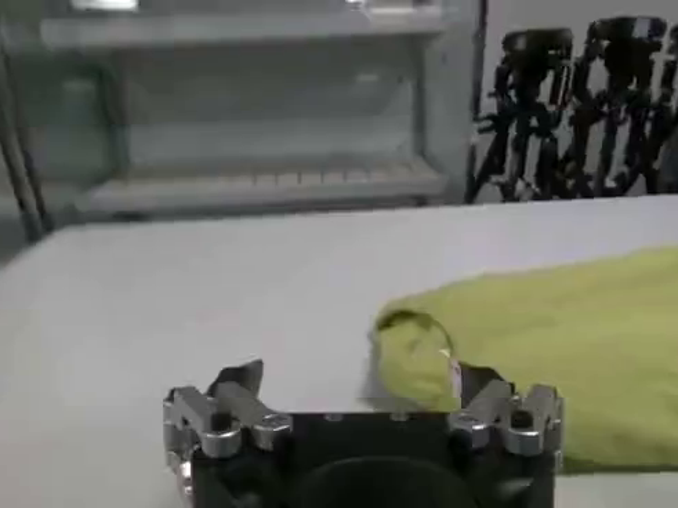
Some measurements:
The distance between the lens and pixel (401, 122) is 57 inches.
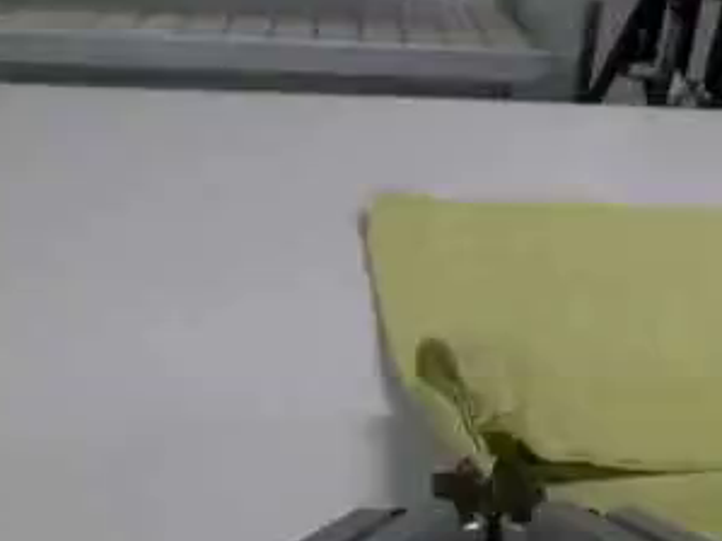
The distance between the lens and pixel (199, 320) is 13 inches.
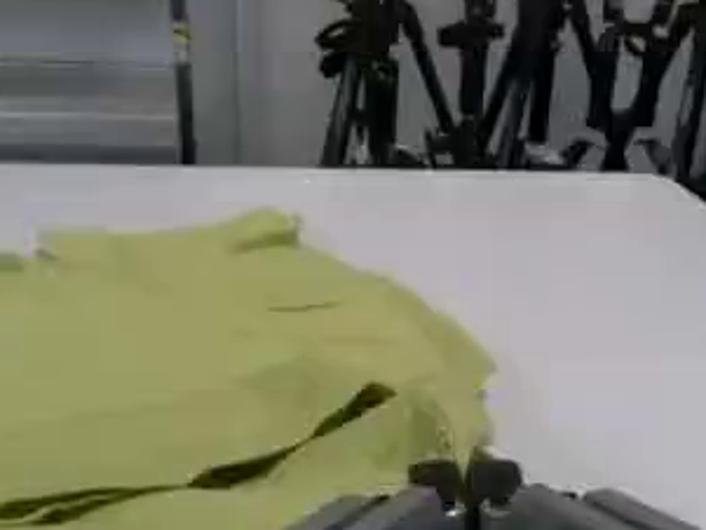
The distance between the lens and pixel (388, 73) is 42 inches.
